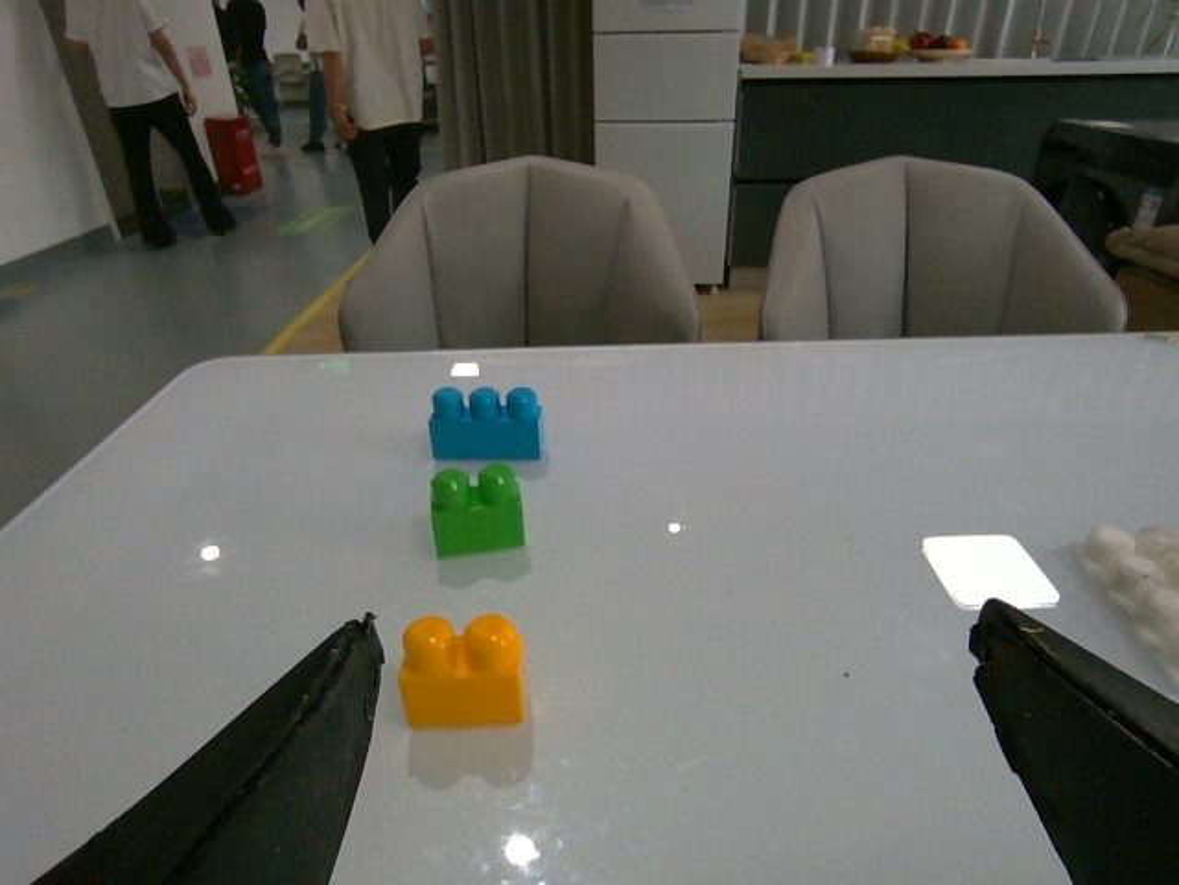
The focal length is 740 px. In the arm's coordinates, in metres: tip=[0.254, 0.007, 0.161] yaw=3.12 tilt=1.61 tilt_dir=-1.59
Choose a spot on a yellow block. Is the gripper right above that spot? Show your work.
Yellow block: at (463, 670)
Where the gripper would land: below the picture
Error right in the picture: about -0.066 m
Error up in the picture: about 0.203 m
Picture right, in the arm's axes = (cos(yaw), sin(yaw)) = (cos(3.12), sin(3.12)) = (-1.000, 0.022)
Picture up, in the arm's axes = (-sin(yaw), cos(yaw)) = (-0.022, -1.000)
Move = error right * picture right + error up * picture up = -0.066 * (-1.000, 0.022) + 0.203 * (-0.022, -1.000) = (0.062, -0.204) m
Target = tip + move = (0.254, 0.007) + (0.062, -0.204) = (0.316, -0.197) m
Length of the move = sqrt(0.062^2 + (-0.204)^2) = 0.213 m
Lined up (within 0.02 m)? 0.213 >= 0.02, so no
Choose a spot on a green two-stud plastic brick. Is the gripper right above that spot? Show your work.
Green two-stud plastic brick: at (476, 511)
Where the gripper would land: below the picture
Error right in the picture: about -0.080 m
Error up in the picture: about 0.352 m
Picture right, in the arm's axes = (cos(yaw), sin(yaw)) = (cos(3.12), sin(3.12)) = (-1.000, 0.022)
Picture up, in the arm's axes = (-sin(yaw), cos(yaw)) = (-0.022, -1.000)
Move = error right * picture right + error up * picture up = -0.080 * (-1.000, 0.022) + 0.352 * (-0.022, -1.000) = (0.072, -0.354) m
Target = tip + move = (0.254, 0.007) + (0.072, -0.354) = (0.326, -0.347) m
Length of the move = sqrt(0.072^2 + (-0.354)^2) = 0.361 m
Lined up (within 0.02 m)? 0.361 >= 0.02, so no
